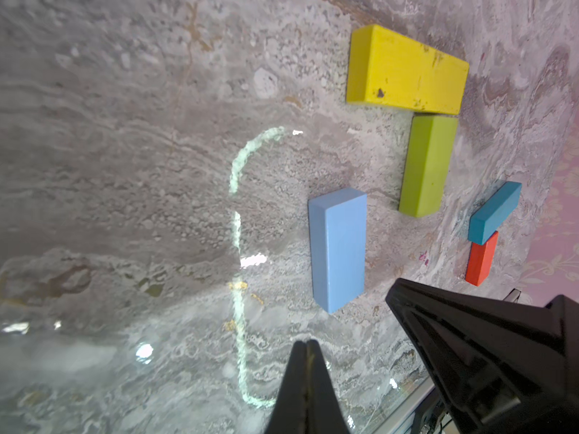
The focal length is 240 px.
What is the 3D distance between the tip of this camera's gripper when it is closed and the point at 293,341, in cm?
5.7

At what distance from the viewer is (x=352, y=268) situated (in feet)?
0.444

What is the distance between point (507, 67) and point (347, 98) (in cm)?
19.7

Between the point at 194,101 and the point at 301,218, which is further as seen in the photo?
the point at 301,218

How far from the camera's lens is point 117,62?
0.073 m

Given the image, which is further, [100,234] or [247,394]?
[247,394]

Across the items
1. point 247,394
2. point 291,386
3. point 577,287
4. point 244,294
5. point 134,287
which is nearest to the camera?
point 291,386

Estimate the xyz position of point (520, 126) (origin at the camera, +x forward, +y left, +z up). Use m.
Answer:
(0.252, -0.257, 0.094)

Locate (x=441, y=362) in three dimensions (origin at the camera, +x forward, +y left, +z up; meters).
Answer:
(0.139, -0.090, -0.081)

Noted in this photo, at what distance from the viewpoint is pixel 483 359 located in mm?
112

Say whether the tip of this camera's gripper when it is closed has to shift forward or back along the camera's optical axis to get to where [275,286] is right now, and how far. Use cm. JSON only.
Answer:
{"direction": "forward", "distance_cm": 3.3}

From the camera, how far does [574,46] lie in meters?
0.277

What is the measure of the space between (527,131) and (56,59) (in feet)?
1.316

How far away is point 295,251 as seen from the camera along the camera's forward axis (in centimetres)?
12.9

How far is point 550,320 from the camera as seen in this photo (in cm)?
11.4

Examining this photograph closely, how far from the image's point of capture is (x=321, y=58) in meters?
0.105

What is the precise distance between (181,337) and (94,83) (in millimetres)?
91

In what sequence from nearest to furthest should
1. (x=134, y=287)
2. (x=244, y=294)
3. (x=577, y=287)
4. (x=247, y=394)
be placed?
(x=134, y=287)
(x=244, y=294)
(x=247, y=394)
(x=577, y=287)

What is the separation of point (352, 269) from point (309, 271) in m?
0.024

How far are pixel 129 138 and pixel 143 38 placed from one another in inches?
1.08

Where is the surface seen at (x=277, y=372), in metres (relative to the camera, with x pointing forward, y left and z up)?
(0.148, 0.007, -0.088)

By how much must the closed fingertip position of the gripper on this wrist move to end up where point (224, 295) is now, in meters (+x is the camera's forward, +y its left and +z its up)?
(0.018, 0.036, 0.016)

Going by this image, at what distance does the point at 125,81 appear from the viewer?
75 mm

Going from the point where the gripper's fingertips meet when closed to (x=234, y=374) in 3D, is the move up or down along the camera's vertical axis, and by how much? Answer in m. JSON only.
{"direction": "down", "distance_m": 0.027}

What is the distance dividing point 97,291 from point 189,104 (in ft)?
0.218

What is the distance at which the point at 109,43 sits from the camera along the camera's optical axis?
0.071 metres
